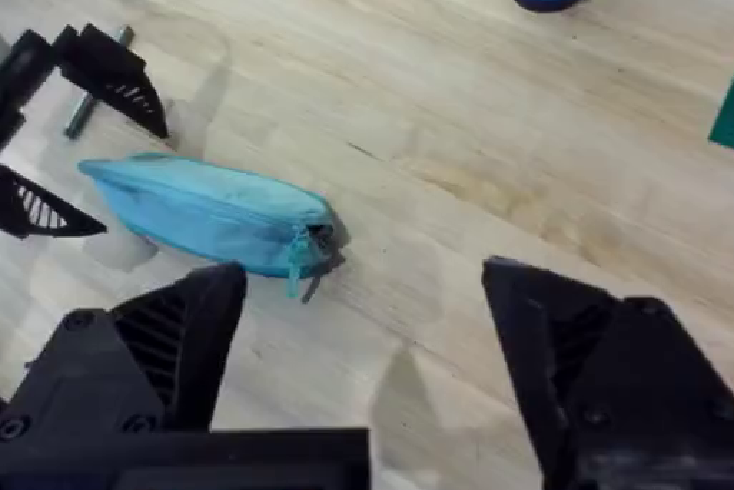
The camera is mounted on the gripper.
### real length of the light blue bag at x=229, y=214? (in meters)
0.223 meters

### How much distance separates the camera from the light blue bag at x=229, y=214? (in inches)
16.2 inches

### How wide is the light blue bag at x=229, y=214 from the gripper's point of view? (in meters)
0.081 meters

